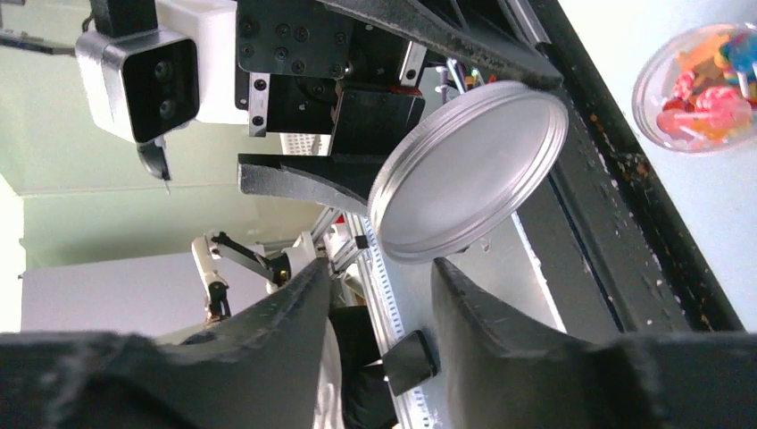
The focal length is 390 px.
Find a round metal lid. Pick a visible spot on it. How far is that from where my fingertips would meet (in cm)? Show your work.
Where the fingertips would meet: at (379, 261), depth ≈ 14.9 cm
Round metal lid: at (469, 164), depth ≈ 15.0 cm
Ahead = object depth - fingertip depth = 15.0 - 14.9 = 0.1 cm
Right of the fingertips ≈ 3.5 cm
Down from the fingertips ≈ -3.7 cm
Distance = √(ahead² + right² + down²) = √(0.1² + 3.5² + (-3.7)²) = 5.1 cm
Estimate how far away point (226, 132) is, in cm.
148.0
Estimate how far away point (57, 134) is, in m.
1.347
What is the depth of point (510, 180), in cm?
16.9
